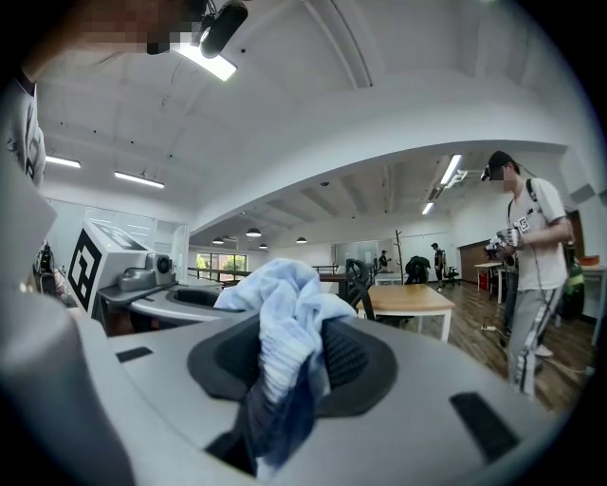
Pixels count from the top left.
depth reading for the point at column 171, row 168 = 2.78 metres
estimated 3D distance, the point at column 360, row 154 to the point at column 181, row 241 = 4.95 metres
sensor-to-point at column 191, row 130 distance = 1.95 metres
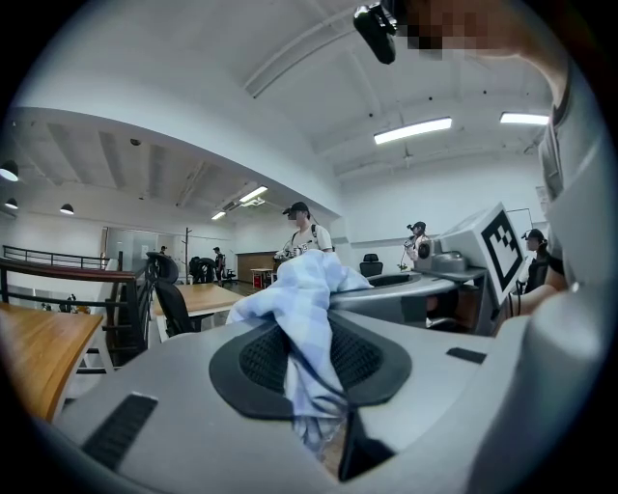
depth reading for the point at column 183, row 318 = 0.50 metres
estimated 3D distance, the point at column 433, row 178 to the point at column 183, row 318 = 4.21 metres
sensor-to-point at column 433, row 178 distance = 2.44 metres
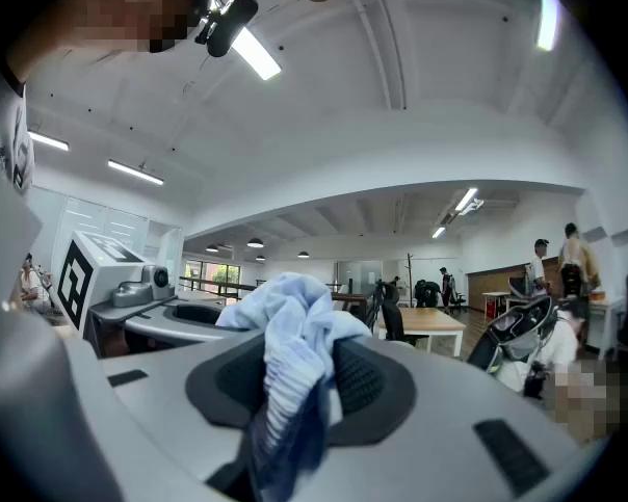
depth reading for the point at column 329, row 177 = 1.89 metres
estimated 3D distance, the point at column 357, row 246 to the point at column 388, row 185 = 4.53 metres
sensor-to-point at column 357, row 246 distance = 5.95 metres
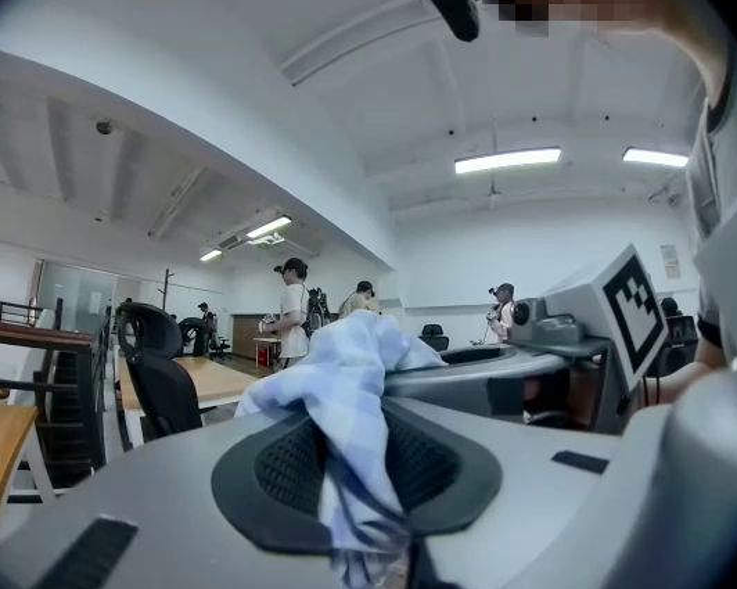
depth reading for the point at column 272, row 255 = 5.01 metres
estimated 3D distance, the point at column 197, row 254 to the point at column 405, row 284 = 5.38 metres
sensor-to-point at column 448, row 252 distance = 3.40 metres
